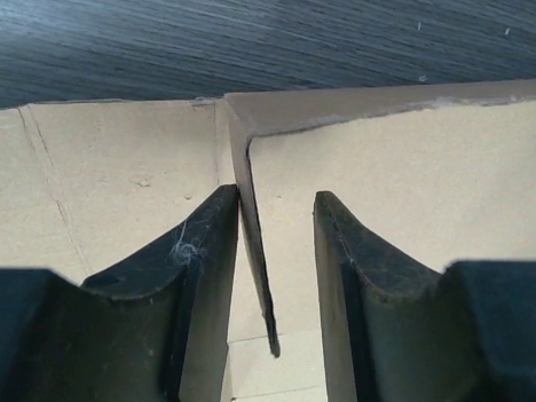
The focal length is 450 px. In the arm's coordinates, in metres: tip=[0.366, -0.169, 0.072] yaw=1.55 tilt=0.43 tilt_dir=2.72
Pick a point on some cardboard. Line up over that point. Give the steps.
Cardboard: at (525, 168)
Going straight down, the gripper lands at: (249, 119)
Offset right in the picture: about 0.142 m
Offset up in the picture: about -0.034 m
Picture right, in the arm's axes = (cos(yaw), sin(yaw)) = (cos(1.55), sin(1.55)) = (0.021, 1.000)
Picture up, in the arm's axes = (-sin(yaw), cos(yaw)) = (-1.000, 0.021)
Move = offset right * picture right + offset up * picture up = 0.142 * (0.021, 1.000) + (-0.034) * (-1.000, 0.021) = (0.037, 0.141) m
Goal = tip + move = (0.366, -0.169) + (0.037, 0.141) = (0.403, -0.028) m
Distance to move = sqrt(0.037^2 + 0.141^2) = 0.146 m
Already lined up (within 0.02 m)? 0.146 >= 0.02, so no
